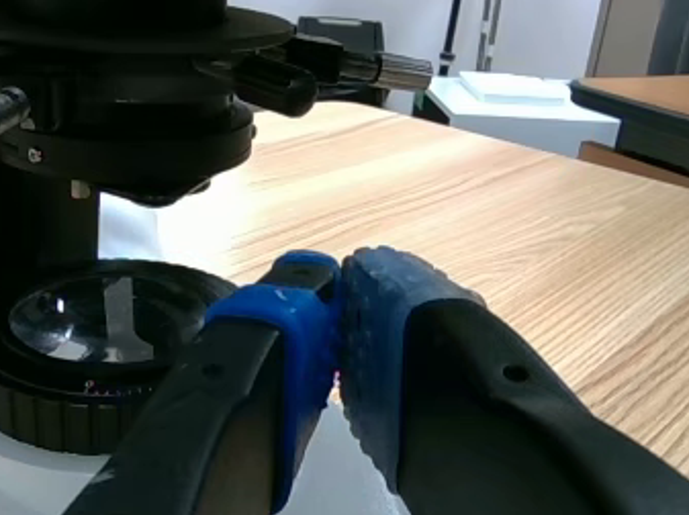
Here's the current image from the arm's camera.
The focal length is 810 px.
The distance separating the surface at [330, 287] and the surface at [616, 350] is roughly 260 mm.
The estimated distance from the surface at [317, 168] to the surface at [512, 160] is 166 mm.
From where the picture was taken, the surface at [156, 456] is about 88 mm away.
